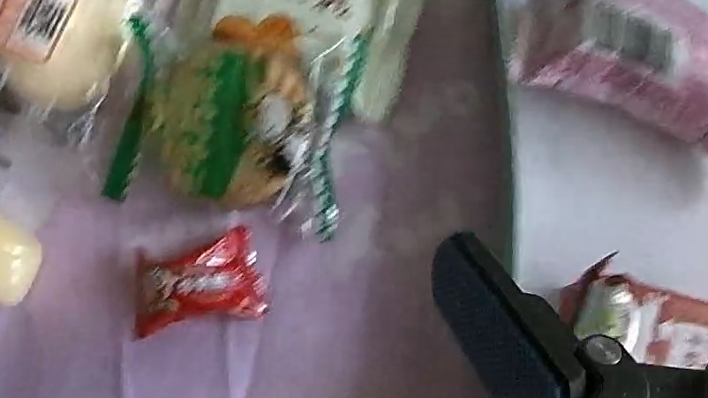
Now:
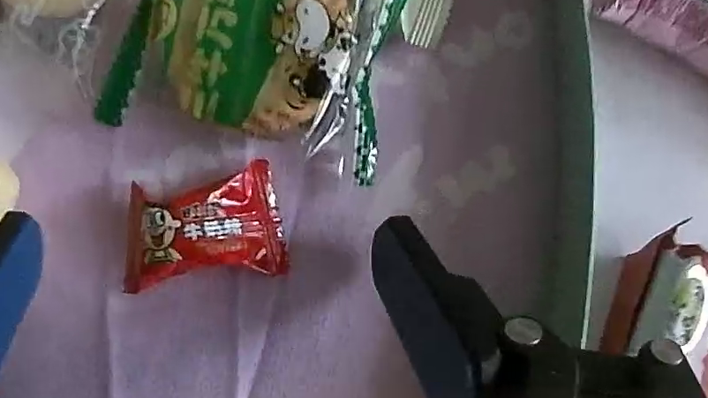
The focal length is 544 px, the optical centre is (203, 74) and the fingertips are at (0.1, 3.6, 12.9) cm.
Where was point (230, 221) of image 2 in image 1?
[218, 276]
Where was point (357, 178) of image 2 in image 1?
[321, 237]
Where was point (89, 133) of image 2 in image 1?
[99, 209]
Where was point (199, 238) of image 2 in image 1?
[192, 291]
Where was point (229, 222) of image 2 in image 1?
[216, 277]
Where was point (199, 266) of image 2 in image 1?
[194, 313]
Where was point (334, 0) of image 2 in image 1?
[293, 93]
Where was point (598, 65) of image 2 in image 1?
[534, 126]
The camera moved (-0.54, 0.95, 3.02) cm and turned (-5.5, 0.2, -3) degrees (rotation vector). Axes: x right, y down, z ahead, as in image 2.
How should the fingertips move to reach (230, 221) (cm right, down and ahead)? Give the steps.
In image 1: (218, 276)
Lens distortion: small
Without the rotation = (218, 276) rotated by (5.5, -0.2, 3) degrees = (207, 219)
Parallax in x = 207 - 230 = -23 px
Pixels from centre = 207 - 203 = 4 px
Depth = (focal length × move right - pixels from centre × move ahead) / parallax = (544 × (-0.54) - 4 × 3.02) / (-23) = (-293.76 - 12.08) / (-23) = -305.84 / (-23) = 13.3 cm
Right of the camera = (x - centre x) × depth / focal length = (230 - 203) × 13.3 / 544 = 0.7 cm
Down from the camera = (y - centre y) × depth / focal length = (221 - 74) × 13.3 / 544 = 3.6 cm
Offset = (right, down, depth) - fingertips = (0.7, 3.6, 13.3) - (0.1, 3.6, 12.9) = (0.6, 0.0, 0.4) cm
Would closing now pinch that exact spot? yes
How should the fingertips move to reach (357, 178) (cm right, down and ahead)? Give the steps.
In image 1: (321, 237)
Lens distortion: small
Without the rotation = (321, 237) rotated by (5.5, -0.2, 3) degrees = (309, 187)
Parallax in x = 309 - 357 = -48 px
Pixels from centre = 309 - 203 = 106 px
Depth = (focal length × move right - pixels from centre × move ahead) / parallax = (544 × (-0.54) - 106 × 3.02) / (-48) = (-293.76 - 320.12) / (-48) = -613.88 / (-48) = 12.8 cm
Right of the camera ≈ 3.8 cm
Down from the camera ≈ 2.6 cm
Offset = (right, down, depth) - fingertips = (3.8, 2.6, 12.8) - (0.1, 3.6, 12.9) = (3.7, -1.0, -0.1) cm
Would closing now pinch that exact spot? maybe
